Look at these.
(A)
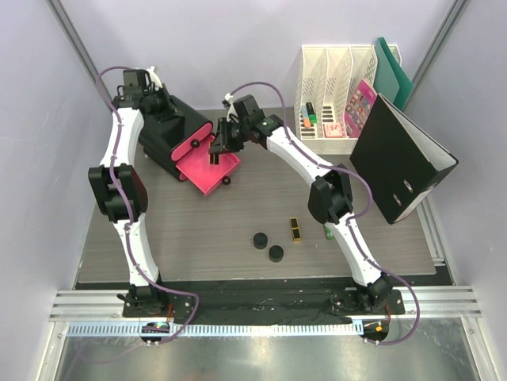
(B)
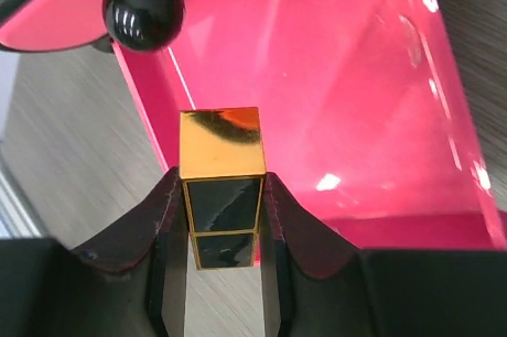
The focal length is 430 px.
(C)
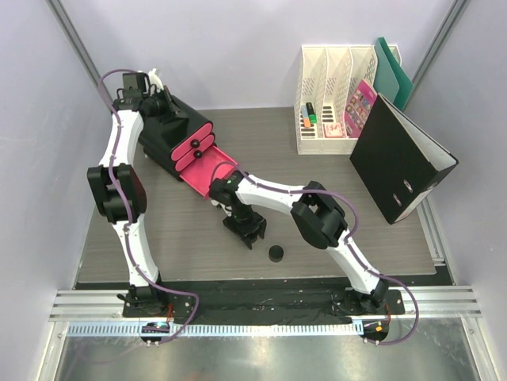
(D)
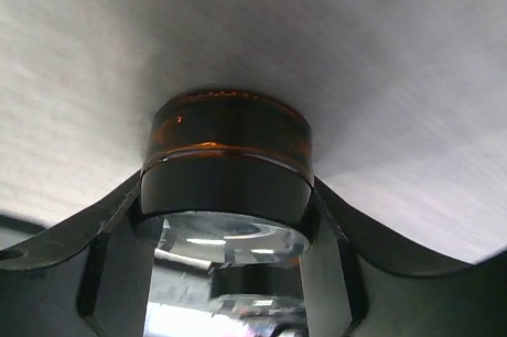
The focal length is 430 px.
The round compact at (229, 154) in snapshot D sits 100 millimetres from the camera.
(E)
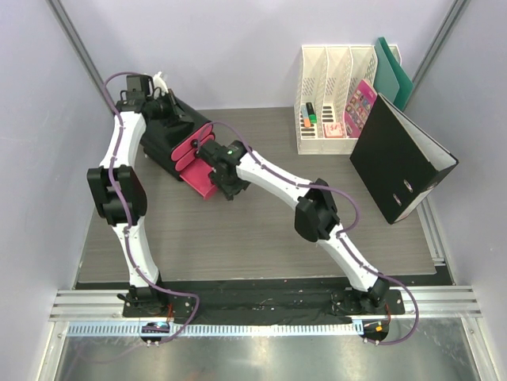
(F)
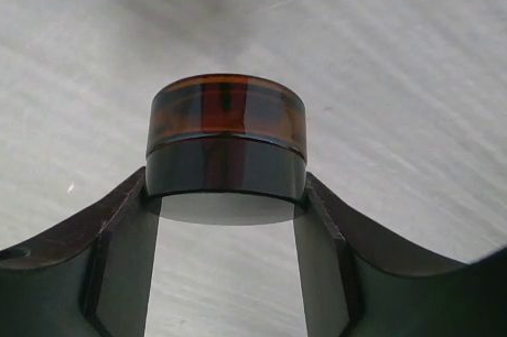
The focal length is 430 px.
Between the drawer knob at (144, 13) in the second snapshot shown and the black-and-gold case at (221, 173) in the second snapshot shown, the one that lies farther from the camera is the drawer knob.
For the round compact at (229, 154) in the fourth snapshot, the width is 44 millimetres.
